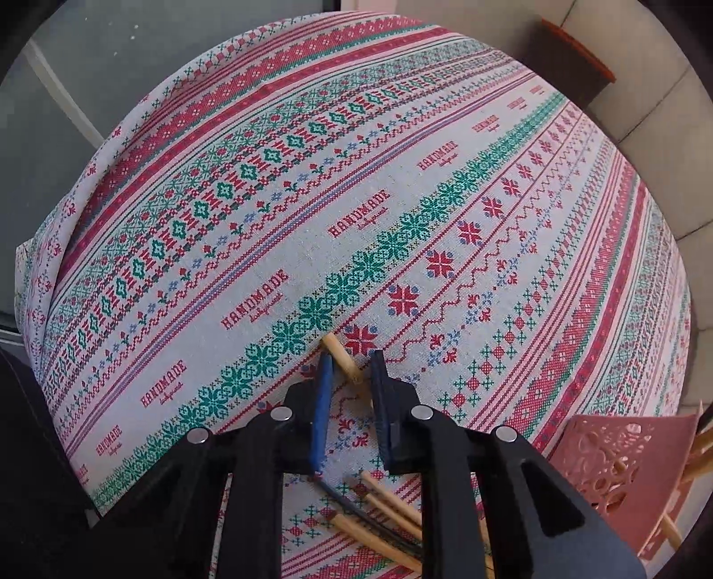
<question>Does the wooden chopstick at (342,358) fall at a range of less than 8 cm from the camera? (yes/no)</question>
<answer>no</answer>
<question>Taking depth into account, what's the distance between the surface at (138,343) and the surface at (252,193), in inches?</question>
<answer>4.4</answer>
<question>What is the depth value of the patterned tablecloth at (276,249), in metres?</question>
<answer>0.138</answer>
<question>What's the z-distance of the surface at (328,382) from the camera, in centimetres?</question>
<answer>9.9</answer>
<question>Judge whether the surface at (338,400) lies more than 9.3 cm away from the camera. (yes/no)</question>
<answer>yes</answer>
